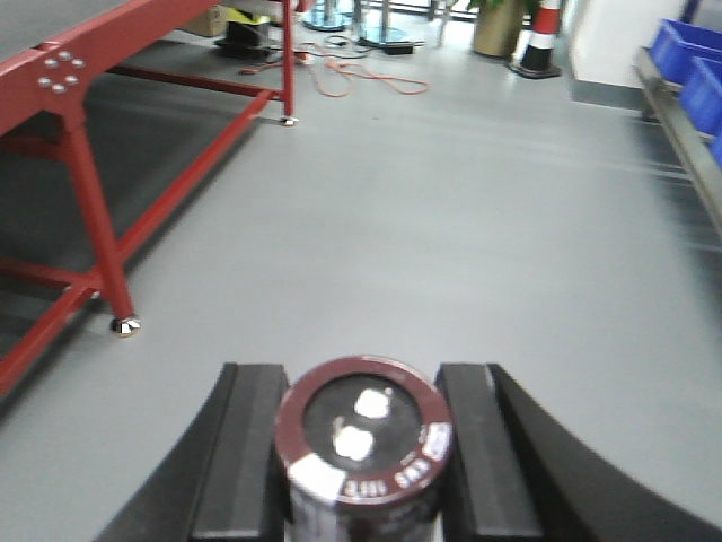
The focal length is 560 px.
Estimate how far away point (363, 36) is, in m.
3.557
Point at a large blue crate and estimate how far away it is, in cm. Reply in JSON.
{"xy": [701, 96], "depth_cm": 198.3}
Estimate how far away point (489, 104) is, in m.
2.922
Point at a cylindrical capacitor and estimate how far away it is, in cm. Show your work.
Location: (364, 426)
Endpoints: (276, 448), (449, 448)
Size in pixels = 449 − 276 = 173 px
True size ≈ 3.1 cm
Distance from the camera = focal length × true size ÷ size in pixels = 560 × 3.1 ÷ 173 = 10.0 cm
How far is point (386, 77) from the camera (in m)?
3.146
